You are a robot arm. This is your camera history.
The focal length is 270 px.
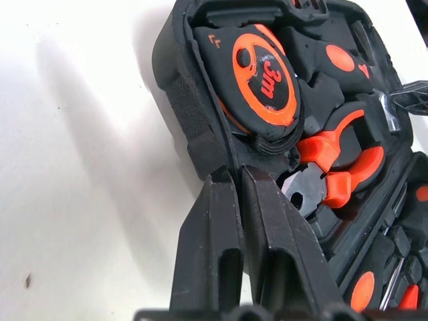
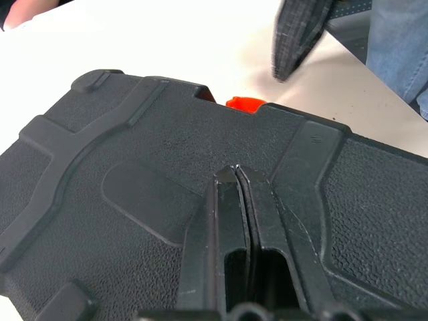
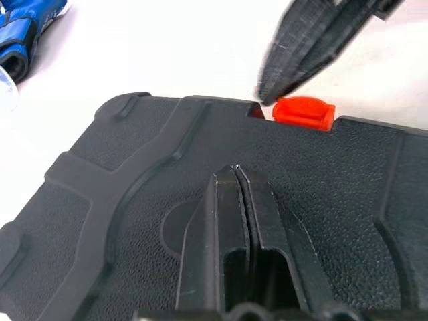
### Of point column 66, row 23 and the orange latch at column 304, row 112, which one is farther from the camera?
That would be point column 66, row 23.

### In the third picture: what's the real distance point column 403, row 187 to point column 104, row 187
Close to 12 cm.

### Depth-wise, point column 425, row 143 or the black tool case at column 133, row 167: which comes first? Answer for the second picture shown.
I'd say the black tool case at column 133, row 167.

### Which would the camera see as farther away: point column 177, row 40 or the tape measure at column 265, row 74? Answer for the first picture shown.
The farther one is the tape measure at column 265, row 74.

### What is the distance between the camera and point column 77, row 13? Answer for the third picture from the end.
Point column 77, row 13 sits about 12 cm away.

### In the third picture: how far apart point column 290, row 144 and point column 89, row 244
About 9 cm apart.

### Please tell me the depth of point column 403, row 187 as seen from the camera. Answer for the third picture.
The camera is 9 cm from point column 403, row 187.

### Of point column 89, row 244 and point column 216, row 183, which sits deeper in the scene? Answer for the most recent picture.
Farther: point column 89, row 244

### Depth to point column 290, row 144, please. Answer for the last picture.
It's roughly 11 cm from the lens.

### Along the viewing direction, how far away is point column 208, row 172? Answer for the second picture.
I'd say 11 cm.

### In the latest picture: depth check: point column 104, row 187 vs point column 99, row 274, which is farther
Point column 104, row 187.

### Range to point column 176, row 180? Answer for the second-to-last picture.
11 cm or so.

